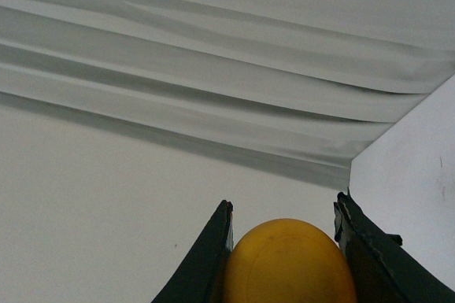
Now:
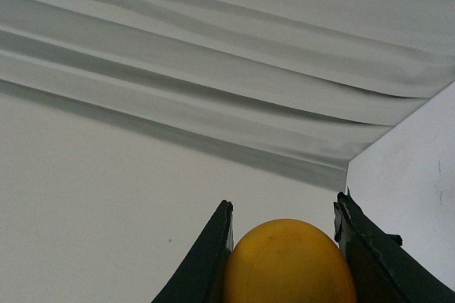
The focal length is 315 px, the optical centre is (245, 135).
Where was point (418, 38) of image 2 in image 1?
[414, 35]
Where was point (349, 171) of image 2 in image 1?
[352, 169]
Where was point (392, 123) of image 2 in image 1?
[393, 120]
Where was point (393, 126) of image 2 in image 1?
[394, 123]
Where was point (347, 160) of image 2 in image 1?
[350, 159]
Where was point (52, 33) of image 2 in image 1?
[50, 44]
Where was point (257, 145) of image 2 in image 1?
[258, 147]
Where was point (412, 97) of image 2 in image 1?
[411, 94]
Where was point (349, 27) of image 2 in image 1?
[345, 26]
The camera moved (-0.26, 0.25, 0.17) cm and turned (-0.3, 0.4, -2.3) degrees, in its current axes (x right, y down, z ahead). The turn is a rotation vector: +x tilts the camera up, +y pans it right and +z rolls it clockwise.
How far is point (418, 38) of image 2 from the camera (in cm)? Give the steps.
Match in image 1: (414, 35)
Lens distortion: small
Corrected for the turn = (414, 35) rotated by (0.3, -0.4, 2.3) degrees = (415, 40)
Parallax in x = 415 - 418 = -3 px, too small to triangulate
Estimated depth: about 41.5 cm
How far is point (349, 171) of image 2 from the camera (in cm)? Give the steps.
Match in image 1: (352, 169)
Lens distortion: small
Corrected for the turn = (352, 169) rotated by (0.3, -0.4, 2.3) degrees = (348, 171)
Parallax in x = 348 - 349 = -1 px, too small to triangulate
Estimated depth: about 85.4 cm
